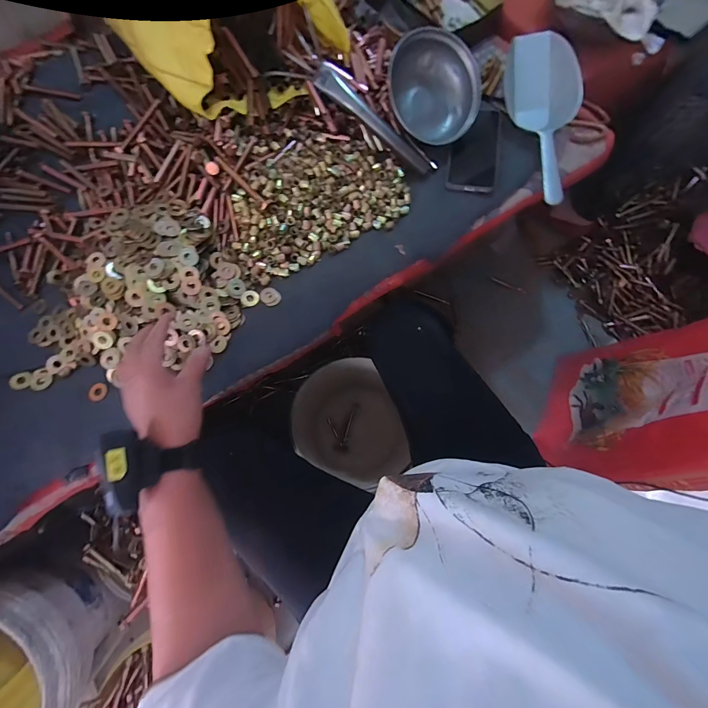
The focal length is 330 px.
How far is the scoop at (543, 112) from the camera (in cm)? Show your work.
Edges: (548, 30), (547, 203)
Real size parallel to the image plane ≈ 27.9 cm
Apparent size = √((548 - 547)² + (203 - 30)²) = 173 px
Distance from the camera = focal length · real size / apparent size = 330 · 27.9 / 173 = 53.2 cm
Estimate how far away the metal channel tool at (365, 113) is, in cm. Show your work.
Edges: (317, 68), (436, 168)
Real size parallel to the image plane ≈ 24.1 cm
Apparent size = √((436 - 317)² + (168 - 68)²) = 155 px
Distance from the camera = focal length · real size / apparent size = 330 · 24.1 / 155 = 51.3 cm
